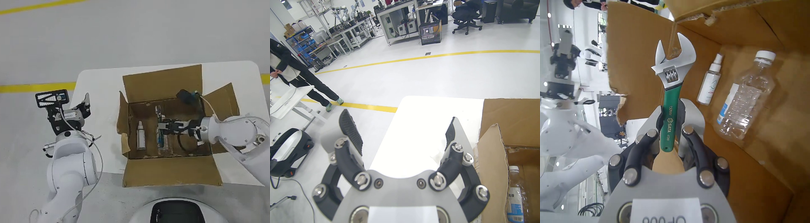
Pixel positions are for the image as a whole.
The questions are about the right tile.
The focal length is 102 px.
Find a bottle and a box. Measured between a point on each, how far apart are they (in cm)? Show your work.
Bottle: pixel (745, 99), depth ≈ 18.4 cm
Box: pixel (762, 164), depth ≈ 19.7 cm
Offset across the image ≈ 14.5 cm
Depth offset = 19.7 − 18.4 = 1.3 cm
Distance = √(offset across the image² + depth offset²) = √(14.5² + 1.3²) = 14.6 cm
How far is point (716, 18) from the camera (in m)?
0.132
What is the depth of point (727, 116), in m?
0.206
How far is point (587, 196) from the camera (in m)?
3.829
